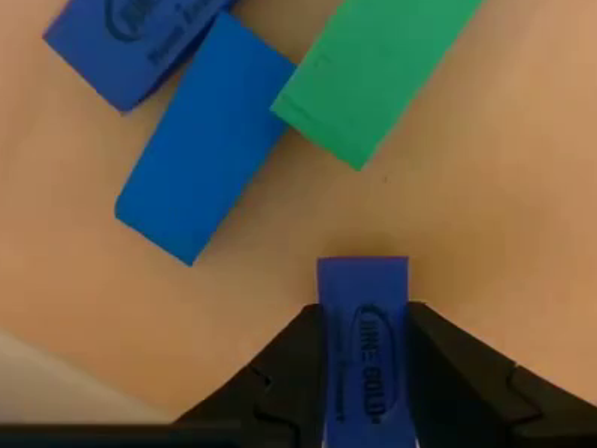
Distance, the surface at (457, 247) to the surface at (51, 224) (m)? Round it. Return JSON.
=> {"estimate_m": 0.09}
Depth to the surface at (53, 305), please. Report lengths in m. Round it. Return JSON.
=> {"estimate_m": 0.12}
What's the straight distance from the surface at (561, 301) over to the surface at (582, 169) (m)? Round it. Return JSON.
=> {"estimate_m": 0.03}
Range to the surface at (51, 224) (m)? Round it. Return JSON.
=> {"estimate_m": 0.11}
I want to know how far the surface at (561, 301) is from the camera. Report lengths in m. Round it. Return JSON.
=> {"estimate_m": 0.10}
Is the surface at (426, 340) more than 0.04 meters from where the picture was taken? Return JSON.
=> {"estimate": true}
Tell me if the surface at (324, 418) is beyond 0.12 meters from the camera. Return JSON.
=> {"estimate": false}
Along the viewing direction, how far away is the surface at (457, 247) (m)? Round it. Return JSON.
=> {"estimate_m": 0.10}
